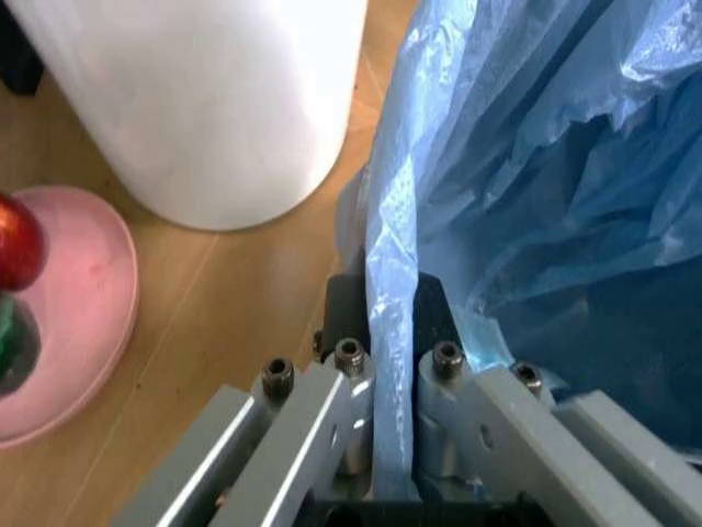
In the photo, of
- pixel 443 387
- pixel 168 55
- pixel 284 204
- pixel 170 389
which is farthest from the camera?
pixel 284 204

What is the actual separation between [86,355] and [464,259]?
1.267 feet

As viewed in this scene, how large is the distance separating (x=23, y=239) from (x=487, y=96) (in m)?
0.443

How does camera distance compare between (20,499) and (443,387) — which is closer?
(443,387)

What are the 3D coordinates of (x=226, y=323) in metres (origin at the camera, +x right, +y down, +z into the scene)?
(-0.140, 0.051, 0.411)

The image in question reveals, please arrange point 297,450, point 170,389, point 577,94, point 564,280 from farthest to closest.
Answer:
point 170,389 > point 564,280 > point 577,94 > point 297,450

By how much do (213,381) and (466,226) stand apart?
0.297 meters

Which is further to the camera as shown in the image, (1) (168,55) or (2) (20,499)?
(2) (20,499)

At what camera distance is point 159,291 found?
412mm

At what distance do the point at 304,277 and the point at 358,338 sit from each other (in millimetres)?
342

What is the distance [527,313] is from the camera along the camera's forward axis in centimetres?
24.4

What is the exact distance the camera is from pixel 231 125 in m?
0.320

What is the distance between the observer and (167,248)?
43.0 cm

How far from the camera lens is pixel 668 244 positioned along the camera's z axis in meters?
0.181

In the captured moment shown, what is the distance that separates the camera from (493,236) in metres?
0.230

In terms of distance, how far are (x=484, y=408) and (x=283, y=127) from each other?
1.031 ft

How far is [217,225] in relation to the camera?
1.427 feet

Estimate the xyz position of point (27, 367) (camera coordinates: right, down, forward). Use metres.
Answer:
(-0.324, 0.078, 0.357)

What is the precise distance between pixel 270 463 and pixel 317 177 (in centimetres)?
41.7

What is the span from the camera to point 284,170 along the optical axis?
0.402 metres

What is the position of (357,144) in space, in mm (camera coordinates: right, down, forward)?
(13, -131, 519)

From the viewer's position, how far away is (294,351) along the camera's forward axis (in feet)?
1.344

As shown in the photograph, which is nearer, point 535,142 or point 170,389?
point 535,142
